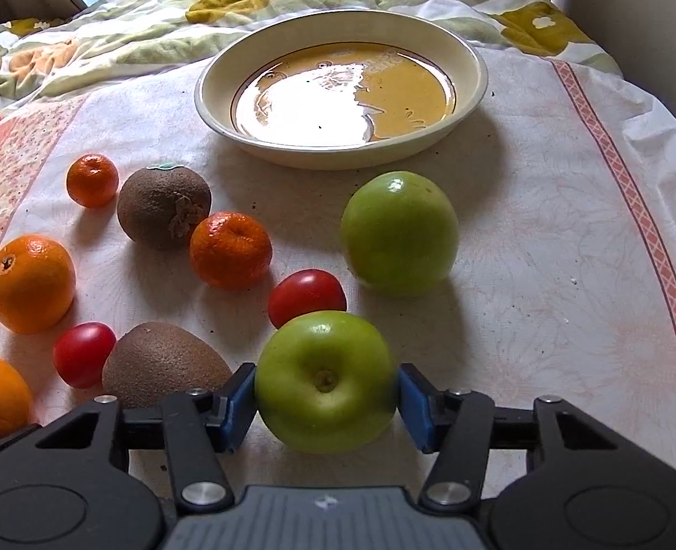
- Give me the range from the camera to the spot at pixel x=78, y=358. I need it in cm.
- 16.9 cm
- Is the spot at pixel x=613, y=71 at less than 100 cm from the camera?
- Yes
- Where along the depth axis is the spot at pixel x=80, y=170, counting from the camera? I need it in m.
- 0.230 m
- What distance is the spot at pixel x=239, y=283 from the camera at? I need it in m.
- 0.194 m
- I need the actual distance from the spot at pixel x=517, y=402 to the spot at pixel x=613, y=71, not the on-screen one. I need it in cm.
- 64.7 cm
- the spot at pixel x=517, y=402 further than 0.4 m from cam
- No
